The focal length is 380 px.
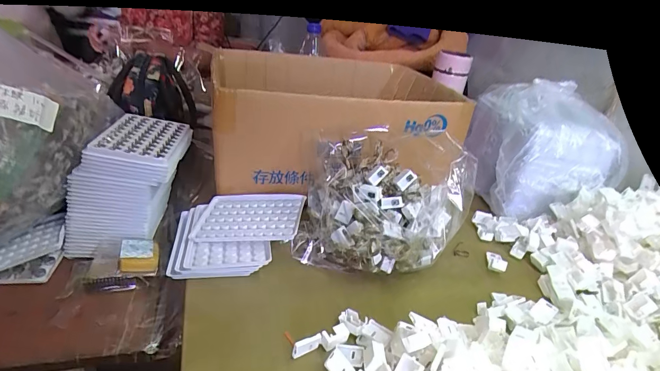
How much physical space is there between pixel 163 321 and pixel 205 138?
0.48m

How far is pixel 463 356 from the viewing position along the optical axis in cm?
32.0

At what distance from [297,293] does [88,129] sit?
1.068ft

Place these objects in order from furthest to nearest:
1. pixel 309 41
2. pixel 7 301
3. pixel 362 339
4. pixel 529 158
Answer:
pixel 309 41 → pixel 529 158 → pixel 7 301 → pixel 362 339

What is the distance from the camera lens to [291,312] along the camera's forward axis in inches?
15.32

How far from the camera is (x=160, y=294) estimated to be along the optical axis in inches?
17.23

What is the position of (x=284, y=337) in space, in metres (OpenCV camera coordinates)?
(-0.044, 0.146, 0.361)

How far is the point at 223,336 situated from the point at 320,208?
188 millimetres

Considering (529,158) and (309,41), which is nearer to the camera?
(529,158)

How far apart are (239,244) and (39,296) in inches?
8.83

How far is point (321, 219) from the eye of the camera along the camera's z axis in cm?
46.4

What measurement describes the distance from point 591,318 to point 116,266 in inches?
20.67

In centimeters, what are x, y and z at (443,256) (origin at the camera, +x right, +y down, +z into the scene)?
(15.4, 9.6, 51.0)

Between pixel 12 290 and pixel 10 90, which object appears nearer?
pixel 10 90

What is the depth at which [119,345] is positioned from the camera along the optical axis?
380mm

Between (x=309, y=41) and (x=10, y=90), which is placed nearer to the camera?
(x=10, y=90)

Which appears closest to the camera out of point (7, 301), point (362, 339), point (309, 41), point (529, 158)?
point (362, 339)

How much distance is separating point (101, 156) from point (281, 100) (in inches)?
8.50

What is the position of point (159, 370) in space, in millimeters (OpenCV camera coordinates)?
(-399, 432, 882)

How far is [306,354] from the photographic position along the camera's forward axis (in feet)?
1.14

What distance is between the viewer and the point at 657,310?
405mm

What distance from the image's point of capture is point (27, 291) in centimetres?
42.4

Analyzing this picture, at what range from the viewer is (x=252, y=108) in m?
0.49
